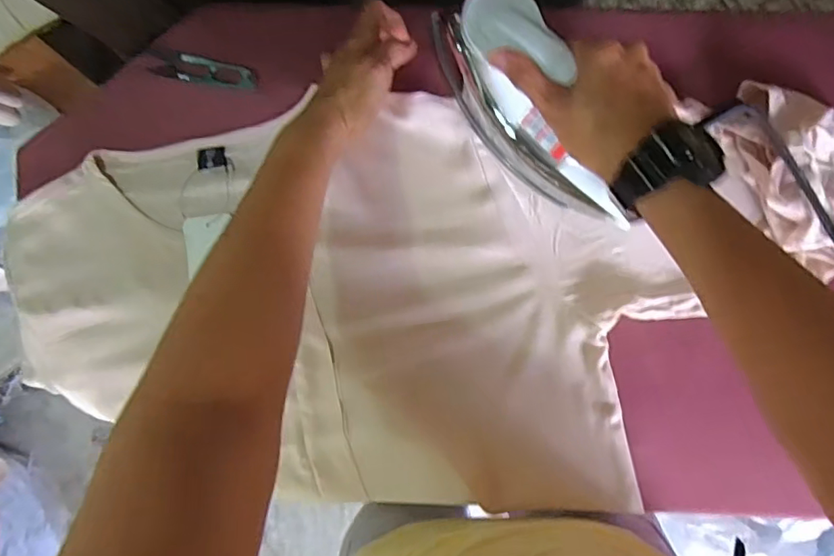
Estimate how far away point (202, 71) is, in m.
0.480
